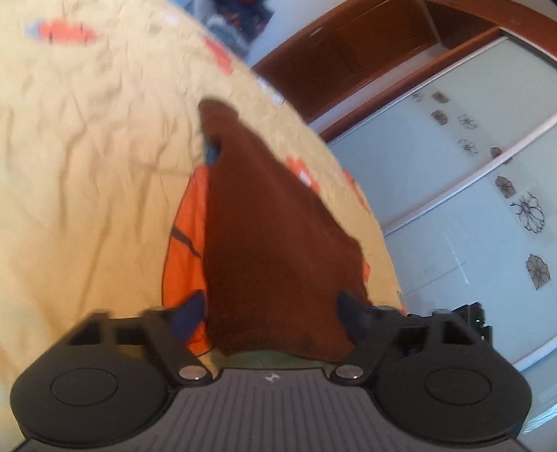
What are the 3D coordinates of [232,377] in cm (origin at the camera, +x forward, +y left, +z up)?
(5.7, 1.1, -3.7)

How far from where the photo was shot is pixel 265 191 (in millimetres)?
215

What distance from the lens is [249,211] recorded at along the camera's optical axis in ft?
0.646

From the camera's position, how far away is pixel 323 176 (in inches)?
23.31

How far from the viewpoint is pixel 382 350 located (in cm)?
6.8

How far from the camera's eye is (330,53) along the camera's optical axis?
7.102 feet

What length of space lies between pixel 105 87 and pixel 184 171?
0.111 m

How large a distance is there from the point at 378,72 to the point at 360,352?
9.981 ft

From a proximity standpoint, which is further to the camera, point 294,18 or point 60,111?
point 294,18

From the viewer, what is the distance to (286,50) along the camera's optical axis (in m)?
2.077

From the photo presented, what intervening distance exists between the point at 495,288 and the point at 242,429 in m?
1.057

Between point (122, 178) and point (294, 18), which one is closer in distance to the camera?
point (122, 178)

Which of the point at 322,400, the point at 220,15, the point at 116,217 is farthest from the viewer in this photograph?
the point at 220,15

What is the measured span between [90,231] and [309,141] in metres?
0.617

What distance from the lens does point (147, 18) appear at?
29.5 cm

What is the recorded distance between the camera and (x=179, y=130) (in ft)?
0.776

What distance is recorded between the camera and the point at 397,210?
3.768 ft

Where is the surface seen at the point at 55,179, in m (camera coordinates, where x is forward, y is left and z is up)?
(0.112, 0.127, 0.028)

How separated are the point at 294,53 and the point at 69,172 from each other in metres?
2.562

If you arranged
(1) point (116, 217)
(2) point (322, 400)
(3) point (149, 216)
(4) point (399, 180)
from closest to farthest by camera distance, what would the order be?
(2) point (322, 400), (1) point (116, 217), (3) point (149, 216), (4) point (399, 180)

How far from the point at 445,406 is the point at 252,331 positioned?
4.57 inches

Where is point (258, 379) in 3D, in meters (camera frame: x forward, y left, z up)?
(0.057, 0.005, -0.037)

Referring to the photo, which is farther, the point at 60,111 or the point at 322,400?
the point at 60,111
